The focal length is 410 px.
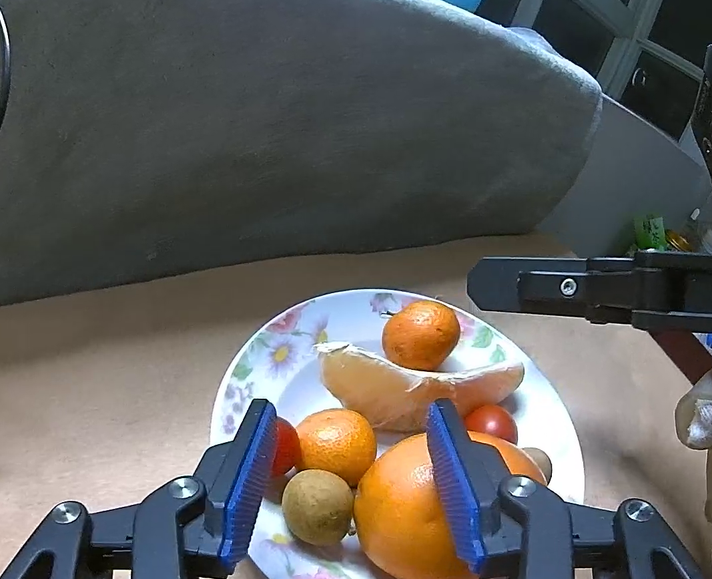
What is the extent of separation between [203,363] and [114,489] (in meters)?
0.08

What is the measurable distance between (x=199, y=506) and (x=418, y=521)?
0.07m

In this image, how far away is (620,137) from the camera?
39.0 cm

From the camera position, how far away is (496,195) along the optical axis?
1.101ft

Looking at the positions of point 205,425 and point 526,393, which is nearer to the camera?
point 205,425

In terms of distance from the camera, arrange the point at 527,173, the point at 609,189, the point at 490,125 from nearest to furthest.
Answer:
1. the point at 490,125
2. the point at 527,173
3. the point at 609,189

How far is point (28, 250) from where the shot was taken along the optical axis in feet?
0.57

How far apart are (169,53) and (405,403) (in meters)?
0.20

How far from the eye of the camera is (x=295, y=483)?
0.14 m

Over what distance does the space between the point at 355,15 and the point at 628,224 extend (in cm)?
60.6

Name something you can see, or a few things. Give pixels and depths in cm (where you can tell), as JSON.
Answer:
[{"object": "black cable", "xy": [6, 80]}, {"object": "floral plate", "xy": [293, 330], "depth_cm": 20.2}, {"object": "small brown fruit", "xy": [317, 506], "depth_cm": 12.9}, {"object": "grey cushion", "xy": [193, 126], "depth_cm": 18.3}, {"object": "pomelo wedge", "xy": [414, 387], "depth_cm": 18.3}]

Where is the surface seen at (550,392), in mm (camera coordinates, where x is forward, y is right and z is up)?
(207, 109, -57)

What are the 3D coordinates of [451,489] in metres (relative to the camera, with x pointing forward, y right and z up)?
(0.090, 0.023, -0.049)

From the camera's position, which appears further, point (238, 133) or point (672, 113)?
point (672, 113)

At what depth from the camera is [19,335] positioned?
0.17 meters

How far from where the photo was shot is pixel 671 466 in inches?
8.66

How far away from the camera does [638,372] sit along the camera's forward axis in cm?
28.8

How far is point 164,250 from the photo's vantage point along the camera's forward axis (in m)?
0.23
